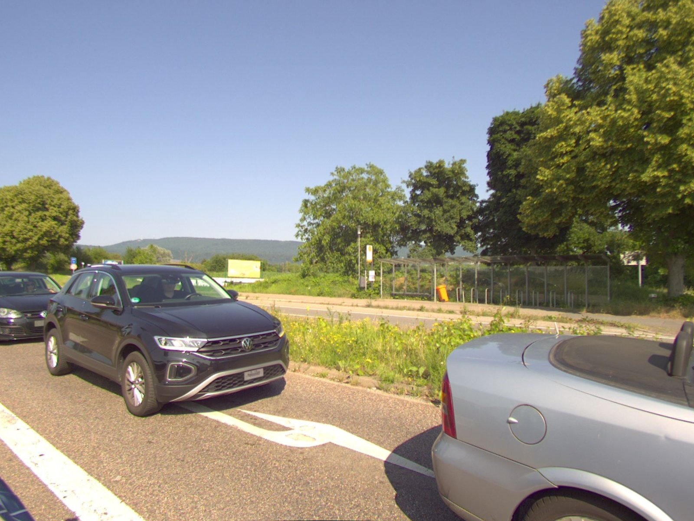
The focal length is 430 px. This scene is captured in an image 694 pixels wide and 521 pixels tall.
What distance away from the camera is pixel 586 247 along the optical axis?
3473 cm

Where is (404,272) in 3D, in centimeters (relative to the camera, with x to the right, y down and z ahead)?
(456, 94, 3471)

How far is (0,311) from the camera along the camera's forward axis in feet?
27.4

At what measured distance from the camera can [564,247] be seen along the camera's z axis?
31.1 meters

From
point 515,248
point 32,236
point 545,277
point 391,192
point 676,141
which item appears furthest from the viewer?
point 32,236

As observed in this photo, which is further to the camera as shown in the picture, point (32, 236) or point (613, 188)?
point (32, 236)

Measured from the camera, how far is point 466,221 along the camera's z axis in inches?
1327

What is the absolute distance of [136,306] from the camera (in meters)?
4.80

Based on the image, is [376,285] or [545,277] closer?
[545,277]

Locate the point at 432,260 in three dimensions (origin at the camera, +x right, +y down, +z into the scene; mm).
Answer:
(5284, 3, 27147)

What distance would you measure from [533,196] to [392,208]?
471 inches

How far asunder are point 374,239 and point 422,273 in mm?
4466

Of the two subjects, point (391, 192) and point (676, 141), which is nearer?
point (676, 141)

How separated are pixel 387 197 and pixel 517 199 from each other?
13.6 meters

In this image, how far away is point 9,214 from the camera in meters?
63.7

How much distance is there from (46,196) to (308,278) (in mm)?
55943

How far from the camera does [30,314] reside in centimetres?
844

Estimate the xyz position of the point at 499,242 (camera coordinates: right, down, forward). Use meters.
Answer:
(11.49, -1.32, 33.31)

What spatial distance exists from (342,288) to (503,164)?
47.5 ft

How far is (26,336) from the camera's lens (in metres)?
8.29

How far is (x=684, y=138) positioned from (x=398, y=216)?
65.4 ft

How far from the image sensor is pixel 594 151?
18.7 m

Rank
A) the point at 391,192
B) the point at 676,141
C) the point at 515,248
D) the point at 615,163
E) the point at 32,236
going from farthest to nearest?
the point at 32,236
the point at 391,192
the point at 515,248
the point at 615,163
the point at 676,141
